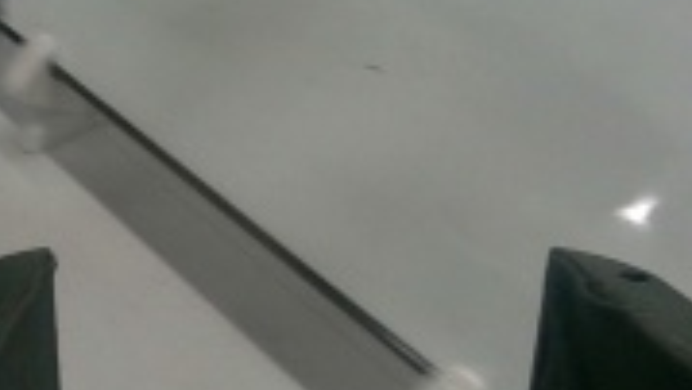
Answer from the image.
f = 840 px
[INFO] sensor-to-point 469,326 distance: 18.3 centimetres
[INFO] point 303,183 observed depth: 20.9 centimetres
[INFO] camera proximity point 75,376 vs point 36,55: point 75,376
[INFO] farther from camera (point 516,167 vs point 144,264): point 144,264
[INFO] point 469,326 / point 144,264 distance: 10.2 centimetres
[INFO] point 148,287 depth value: 23.4 centimetres
